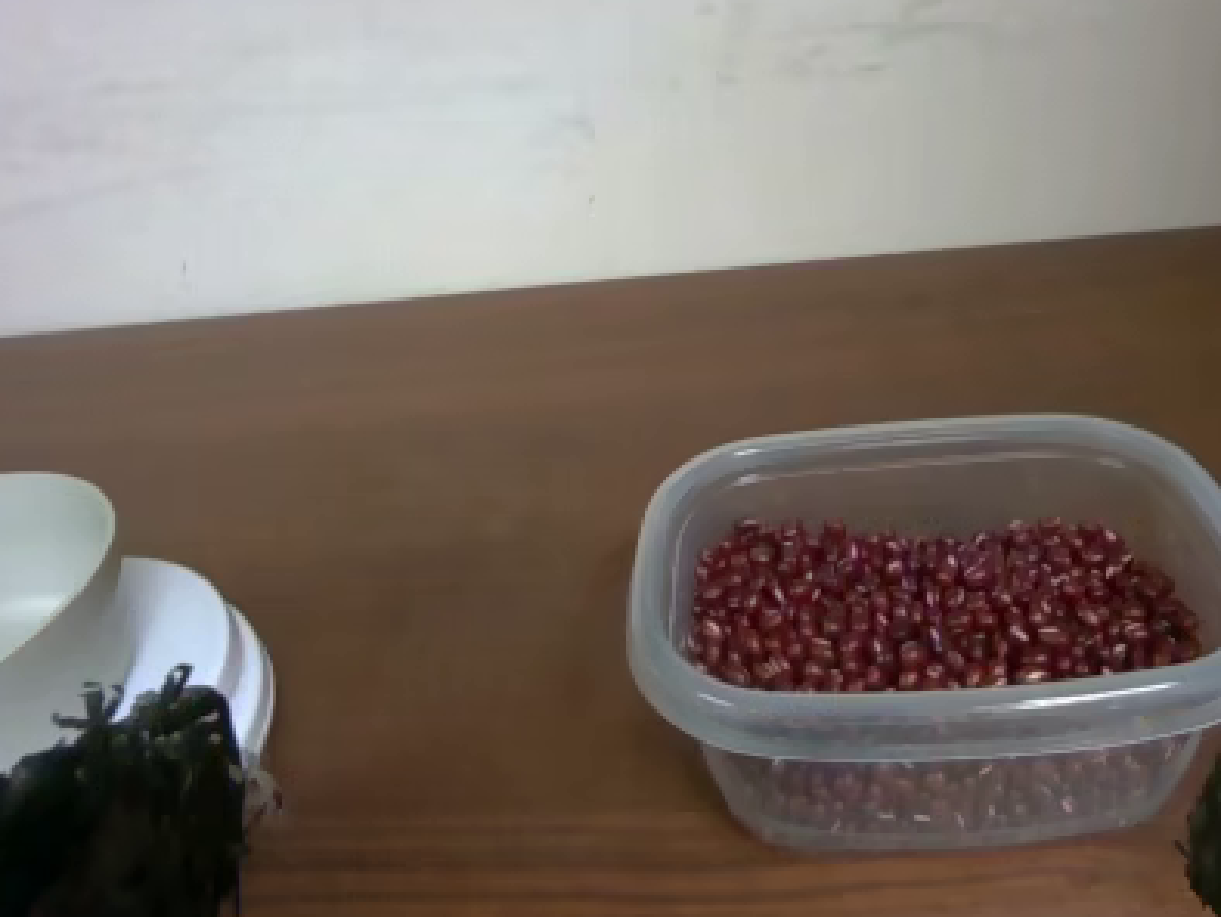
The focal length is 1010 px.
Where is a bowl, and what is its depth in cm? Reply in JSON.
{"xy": [996, 766], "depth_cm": 23.6}
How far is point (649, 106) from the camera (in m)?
0.579
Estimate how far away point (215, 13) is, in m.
0.553
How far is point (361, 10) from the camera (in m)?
0.553
